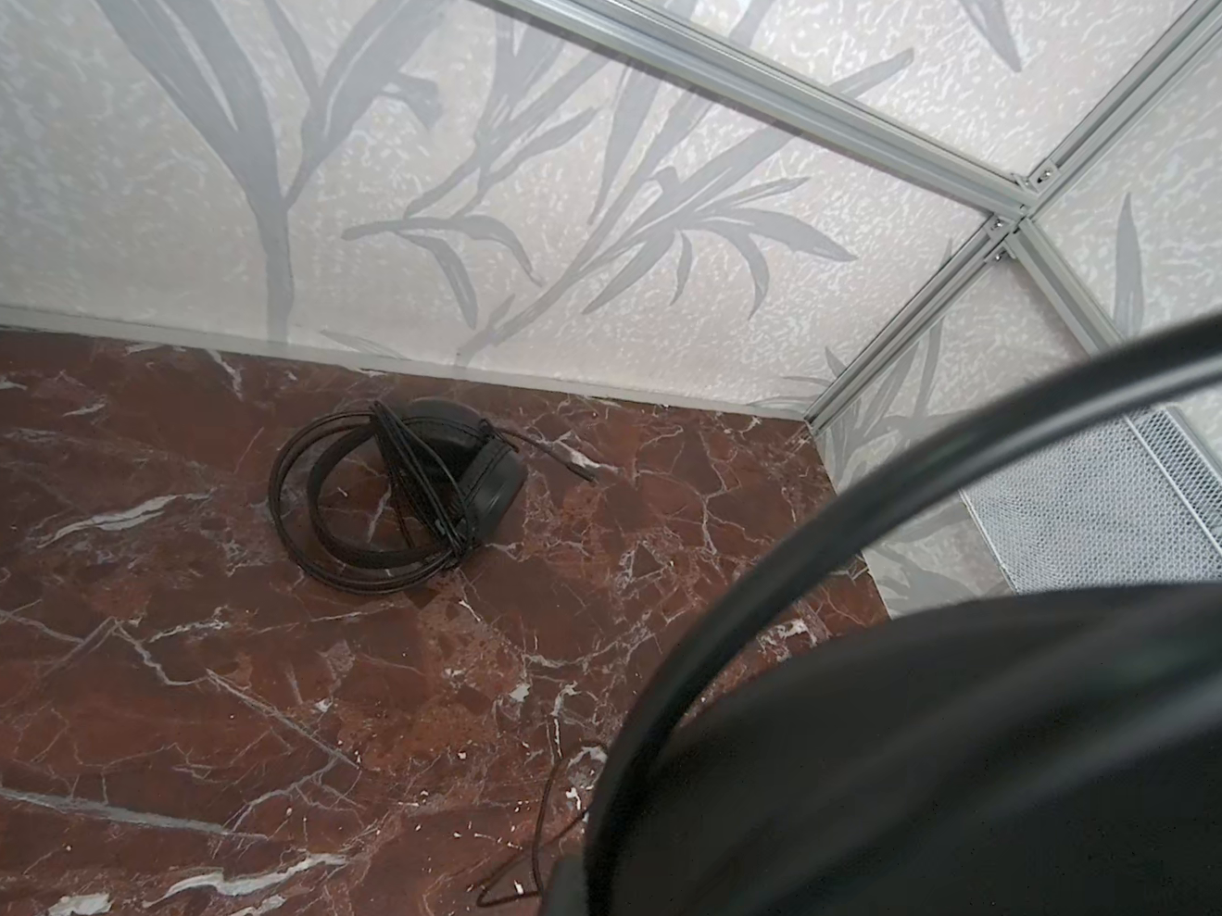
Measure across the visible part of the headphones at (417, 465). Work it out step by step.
Physical span ≈ 15.1 cm
Edge pixels: (391, 408), (461, 560)
Span in the image = √((461 − 391)² + (560 − 408)²) = 167 px
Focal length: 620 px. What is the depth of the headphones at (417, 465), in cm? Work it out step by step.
Depth = focal length × physical span / span in the image = 620 × 15.1 / 167 = 56.1 cm
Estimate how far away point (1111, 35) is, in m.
0.632
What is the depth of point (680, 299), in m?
0.799
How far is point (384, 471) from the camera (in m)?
0.658
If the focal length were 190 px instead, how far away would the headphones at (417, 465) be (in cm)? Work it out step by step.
Depth = focal length × physical span / span in the image = 190 × 15.1 / 167 = 17.2 cm
